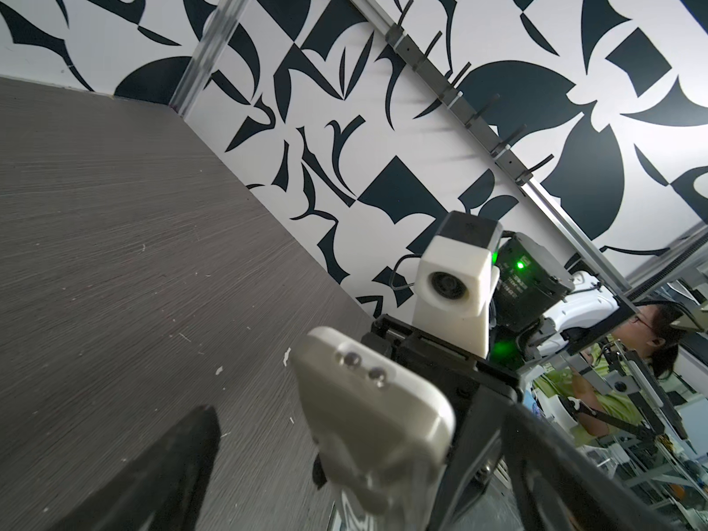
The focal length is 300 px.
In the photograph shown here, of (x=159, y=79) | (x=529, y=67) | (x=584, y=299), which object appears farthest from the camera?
(x=159, y=79)

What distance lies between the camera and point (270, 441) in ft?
1.205

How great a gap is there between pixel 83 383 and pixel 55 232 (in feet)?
0.573

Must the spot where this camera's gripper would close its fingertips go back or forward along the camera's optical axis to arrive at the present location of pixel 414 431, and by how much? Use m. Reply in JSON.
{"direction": "back", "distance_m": 0.025}

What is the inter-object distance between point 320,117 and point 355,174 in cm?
14.6

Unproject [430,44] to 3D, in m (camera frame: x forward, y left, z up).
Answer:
(0.585, -0.154, 0.420)

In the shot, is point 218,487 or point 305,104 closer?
point 218,487

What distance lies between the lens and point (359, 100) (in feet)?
2.138

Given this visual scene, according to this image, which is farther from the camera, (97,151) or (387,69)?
(387,69)

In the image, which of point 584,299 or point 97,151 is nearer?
point 584,299

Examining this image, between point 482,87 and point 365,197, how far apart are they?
0.319 m

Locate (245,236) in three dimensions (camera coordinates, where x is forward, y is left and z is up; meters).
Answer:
(0.585, 0.213, 0.054)

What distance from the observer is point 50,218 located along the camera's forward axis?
34.4 centimetres

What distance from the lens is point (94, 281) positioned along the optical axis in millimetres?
336

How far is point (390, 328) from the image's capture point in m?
0.211

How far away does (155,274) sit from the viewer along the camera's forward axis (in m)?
0.394

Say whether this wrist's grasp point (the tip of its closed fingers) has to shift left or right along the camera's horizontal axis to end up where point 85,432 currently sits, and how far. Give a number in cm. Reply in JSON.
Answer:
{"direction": "left", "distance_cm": 22.7}

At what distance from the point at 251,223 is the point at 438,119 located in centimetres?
45.0

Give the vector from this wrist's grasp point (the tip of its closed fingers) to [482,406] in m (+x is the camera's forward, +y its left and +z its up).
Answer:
(0.062, -0.068, -0.022)

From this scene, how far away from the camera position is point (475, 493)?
6.26 inches

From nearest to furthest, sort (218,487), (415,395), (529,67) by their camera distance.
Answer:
(415,395) → (218,487) → (529,67)

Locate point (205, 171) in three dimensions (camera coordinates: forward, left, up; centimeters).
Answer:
(62.9, 31.6, 18.9)

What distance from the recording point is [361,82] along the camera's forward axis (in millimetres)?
640

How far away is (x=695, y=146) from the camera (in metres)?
0.542

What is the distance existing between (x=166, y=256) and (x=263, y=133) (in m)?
0.419

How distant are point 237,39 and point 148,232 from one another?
507 mm

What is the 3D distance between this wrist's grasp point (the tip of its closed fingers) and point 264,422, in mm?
330
